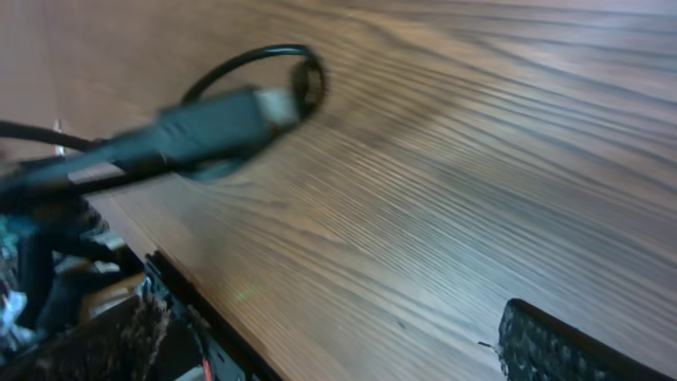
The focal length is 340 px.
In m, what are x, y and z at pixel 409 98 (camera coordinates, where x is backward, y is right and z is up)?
(-0.217, 0.047, 0.057)

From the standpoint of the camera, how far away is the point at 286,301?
0.343m

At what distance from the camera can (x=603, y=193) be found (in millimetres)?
165

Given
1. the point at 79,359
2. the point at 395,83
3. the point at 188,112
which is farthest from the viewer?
the point at 395,83

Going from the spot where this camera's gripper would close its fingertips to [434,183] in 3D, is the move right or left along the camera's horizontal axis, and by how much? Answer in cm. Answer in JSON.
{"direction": "right", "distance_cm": 6.3}

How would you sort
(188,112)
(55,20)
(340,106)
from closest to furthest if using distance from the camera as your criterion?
(188,112), (340,106), (55,20)

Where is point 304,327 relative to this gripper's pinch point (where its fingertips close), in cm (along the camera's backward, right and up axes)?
(-23.9, -3.1, -10.0)

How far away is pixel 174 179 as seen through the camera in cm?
43.8

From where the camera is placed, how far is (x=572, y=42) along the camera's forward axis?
0.527ft

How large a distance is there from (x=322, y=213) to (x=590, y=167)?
0.603 ft

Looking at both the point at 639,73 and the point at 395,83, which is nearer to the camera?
the point at 639,73

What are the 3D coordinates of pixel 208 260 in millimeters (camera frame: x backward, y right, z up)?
(-425, -157, -89)

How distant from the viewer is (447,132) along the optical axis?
0.677 ft

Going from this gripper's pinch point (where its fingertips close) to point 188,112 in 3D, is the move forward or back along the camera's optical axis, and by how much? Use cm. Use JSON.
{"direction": "forward", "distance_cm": 4.7}

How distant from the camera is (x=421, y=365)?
0.836ft

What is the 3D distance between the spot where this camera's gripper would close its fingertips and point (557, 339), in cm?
5.3

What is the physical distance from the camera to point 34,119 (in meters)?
0.665

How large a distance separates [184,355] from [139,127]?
303mm

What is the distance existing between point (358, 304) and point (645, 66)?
0.231 metres

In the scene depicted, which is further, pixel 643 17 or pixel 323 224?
pixel 323 224

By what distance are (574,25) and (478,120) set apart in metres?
0.060

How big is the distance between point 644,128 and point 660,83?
0.019m

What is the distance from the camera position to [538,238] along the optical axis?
0.187 m

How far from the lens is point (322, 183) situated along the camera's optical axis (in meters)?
0.279

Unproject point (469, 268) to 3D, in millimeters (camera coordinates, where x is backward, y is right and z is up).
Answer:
(-216, 84, -50)

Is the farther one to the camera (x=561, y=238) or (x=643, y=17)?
(x=561, y=238)

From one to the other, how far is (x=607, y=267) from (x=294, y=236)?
0.225m
